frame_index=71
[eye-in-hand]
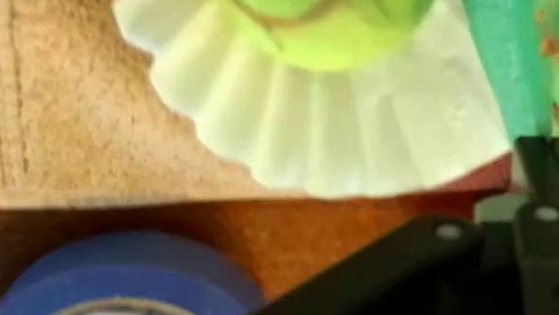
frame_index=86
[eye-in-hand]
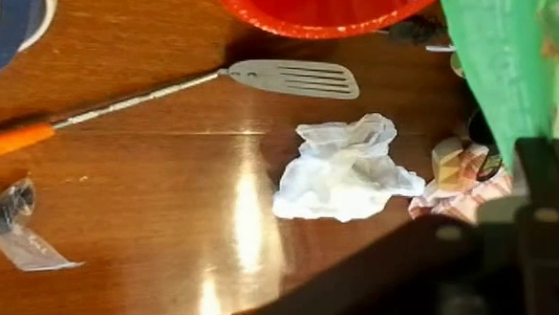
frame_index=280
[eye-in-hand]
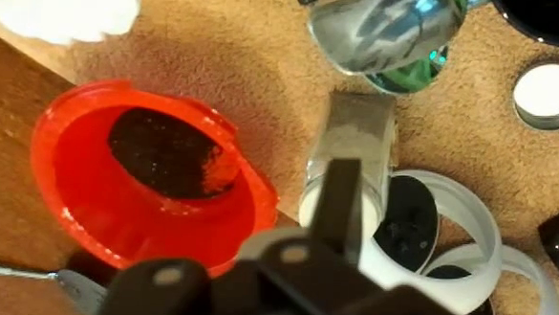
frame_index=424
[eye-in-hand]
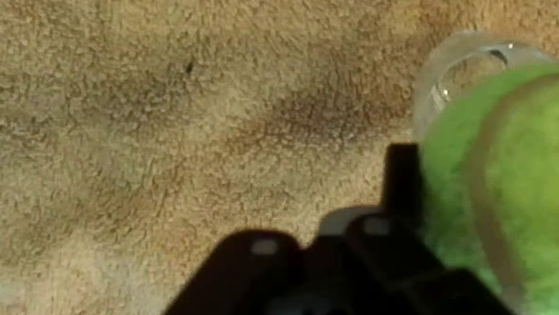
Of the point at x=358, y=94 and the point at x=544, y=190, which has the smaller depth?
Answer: point at x=544, y=190
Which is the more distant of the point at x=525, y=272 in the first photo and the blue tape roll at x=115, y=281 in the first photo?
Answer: blue tape roll at x=115, y=281 in the first photo
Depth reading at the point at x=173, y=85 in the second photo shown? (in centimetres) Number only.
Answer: 49.9
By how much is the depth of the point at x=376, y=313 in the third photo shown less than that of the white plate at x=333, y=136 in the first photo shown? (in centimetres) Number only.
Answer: 13.0
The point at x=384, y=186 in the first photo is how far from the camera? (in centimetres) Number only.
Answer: 22.9
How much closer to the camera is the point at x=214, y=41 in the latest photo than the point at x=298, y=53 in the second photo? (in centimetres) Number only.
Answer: 24.5
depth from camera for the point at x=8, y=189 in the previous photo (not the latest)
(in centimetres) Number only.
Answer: 52.5
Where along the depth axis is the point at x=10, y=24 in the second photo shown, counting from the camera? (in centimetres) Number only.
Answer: 34.4
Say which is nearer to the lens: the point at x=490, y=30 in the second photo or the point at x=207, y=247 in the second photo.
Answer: point at x=490, y=30 in the second photo
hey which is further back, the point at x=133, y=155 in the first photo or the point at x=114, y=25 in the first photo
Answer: point at x=133, y=155 in the first photo
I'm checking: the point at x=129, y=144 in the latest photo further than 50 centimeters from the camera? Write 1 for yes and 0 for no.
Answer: 0
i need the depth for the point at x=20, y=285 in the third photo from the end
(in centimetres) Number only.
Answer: 69.0
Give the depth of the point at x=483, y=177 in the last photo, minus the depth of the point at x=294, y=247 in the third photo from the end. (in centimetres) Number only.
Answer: -63.3
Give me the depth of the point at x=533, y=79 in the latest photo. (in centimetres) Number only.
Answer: 14.3
